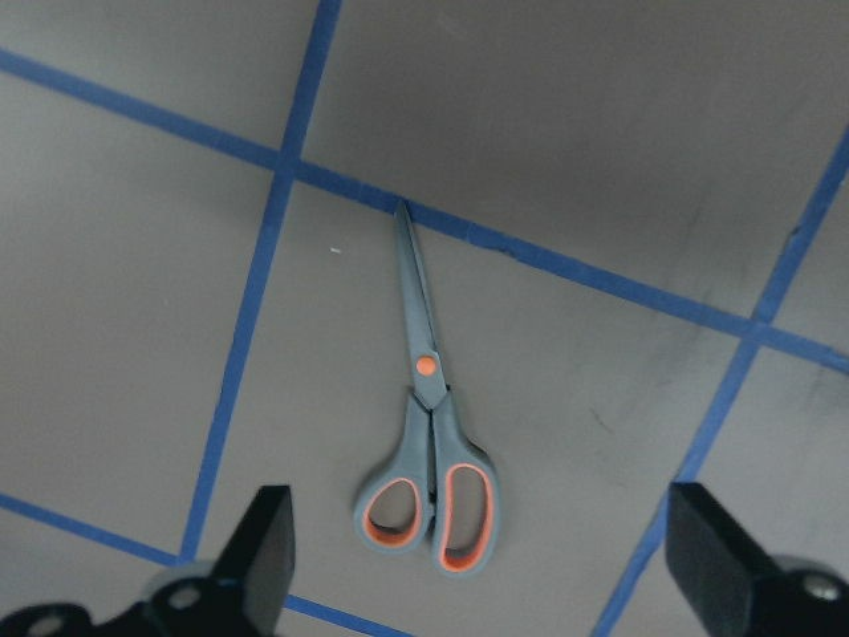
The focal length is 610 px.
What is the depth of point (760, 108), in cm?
26.3
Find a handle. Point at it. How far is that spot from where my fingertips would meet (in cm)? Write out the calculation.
Where the fingertips would meet: pixel (475, 540), depth ≈ 16.0 cm
Handle: pixel (458, 454), depth ≈ 31.2 cm
Forward = object depth - fingertip depth = 31.2 - 16.0 = 15.2 cm
Right of the fingertips ≈ 0.2 cm
Down from the fingertips ≈ 1.1 cm
Straight-line distance = √(forward² + right² + down²) = √(15.2² + 0.2² + 1.1²) = 15.2 cm
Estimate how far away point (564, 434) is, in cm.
30.5
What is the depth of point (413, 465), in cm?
31.3
